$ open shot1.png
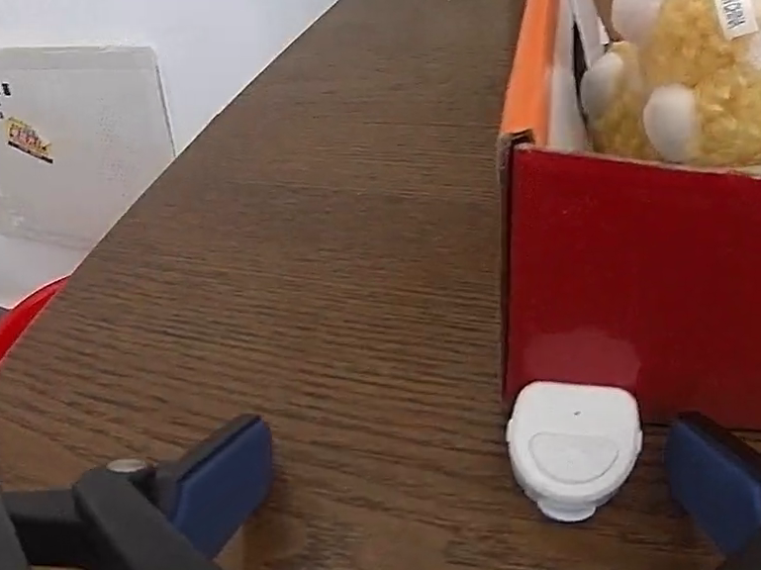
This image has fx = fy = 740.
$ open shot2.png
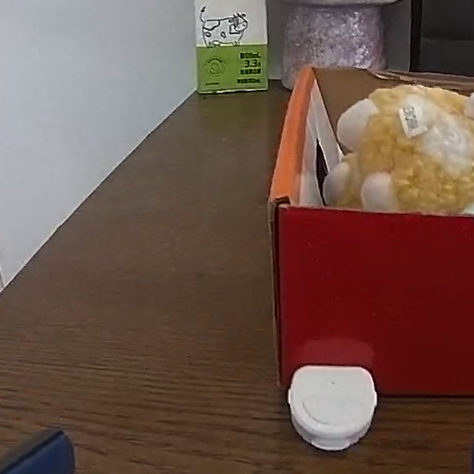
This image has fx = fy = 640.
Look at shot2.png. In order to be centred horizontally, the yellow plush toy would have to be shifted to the left.
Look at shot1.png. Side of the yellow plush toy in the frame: right.
